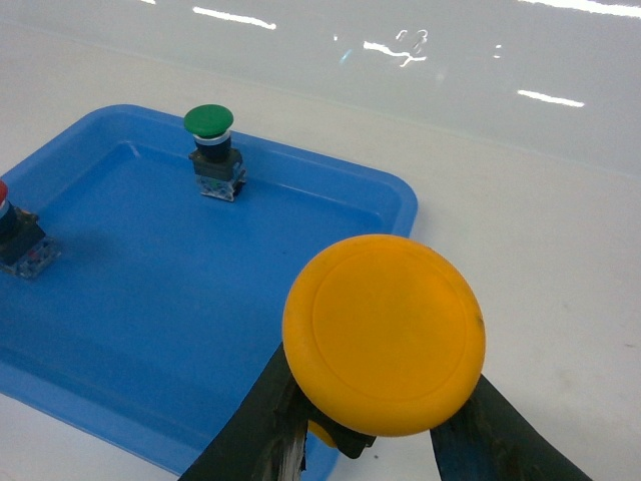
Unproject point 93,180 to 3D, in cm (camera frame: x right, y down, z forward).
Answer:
(-21.7, -6.5, 37.1)

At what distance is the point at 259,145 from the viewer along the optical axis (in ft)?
1.18

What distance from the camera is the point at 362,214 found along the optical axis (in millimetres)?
353

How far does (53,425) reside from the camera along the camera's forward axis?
0.775 ft

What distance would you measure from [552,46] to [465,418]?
448 mm

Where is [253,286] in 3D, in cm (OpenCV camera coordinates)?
(-5.5, 2.7, 30.2)

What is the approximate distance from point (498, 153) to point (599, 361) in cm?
23.5

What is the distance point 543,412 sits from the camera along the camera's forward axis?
258mm

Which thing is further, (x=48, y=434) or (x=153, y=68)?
(x=153, y=68)

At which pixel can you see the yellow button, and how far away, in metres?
[385, 333], 0.071 metres

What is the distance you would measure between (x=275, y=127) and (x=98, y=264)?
22.9cm

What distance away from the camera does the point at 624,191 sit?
0.40 metres

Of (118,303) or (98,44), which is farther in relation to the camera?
(98,44)

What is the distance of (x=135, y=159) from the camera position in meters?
0.39

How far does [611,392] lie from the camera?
26.7cm

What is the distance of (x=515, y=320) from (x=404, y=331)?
0.865 ft

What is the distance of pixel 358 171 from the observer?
0.34 m

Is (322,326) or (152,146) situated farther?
(152,146)
